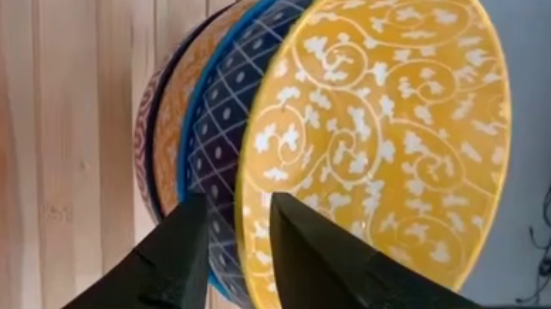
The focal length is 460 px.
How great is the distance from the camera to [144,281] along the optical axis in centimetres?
6.4

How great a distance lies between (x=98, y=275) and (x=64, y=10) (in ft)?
0.393

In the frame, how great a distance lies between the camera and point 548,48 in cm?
209.7

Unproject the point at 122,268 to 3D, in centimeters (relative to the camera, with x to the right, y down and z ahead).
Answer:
(-2.3, 1.7, 6.7)

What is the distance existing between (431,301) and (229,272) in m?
0.063

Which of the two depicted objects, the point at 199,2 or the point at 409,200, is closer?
the point at 409,200

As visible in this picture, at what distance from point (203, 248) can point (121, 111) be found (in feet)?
0.453

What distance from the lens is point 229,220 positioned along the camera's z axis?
4.40 inches

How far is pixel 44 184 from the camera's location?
18.9 cm

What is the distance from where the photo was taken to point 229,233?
0.113m

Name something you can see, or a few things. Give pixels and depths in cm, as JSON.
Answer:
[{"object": "top bowl", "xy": [377, 129], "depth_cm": 19.0}]

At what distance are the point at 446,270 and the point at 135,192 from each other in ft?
0.432

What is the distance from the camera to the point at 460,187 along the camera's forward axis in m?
0.183

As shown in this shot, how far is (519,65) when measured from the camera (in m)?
2.002

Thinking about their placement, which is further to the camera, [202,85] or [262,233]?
[262,233]

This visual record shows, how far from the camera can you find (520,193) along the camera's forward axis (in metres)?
2.076

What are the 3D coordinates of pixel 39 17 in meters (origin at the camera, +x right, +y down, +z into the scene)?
(-0.099, -0.058, 0.181)

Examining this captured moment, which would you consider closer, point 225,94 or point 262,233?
point 225,94
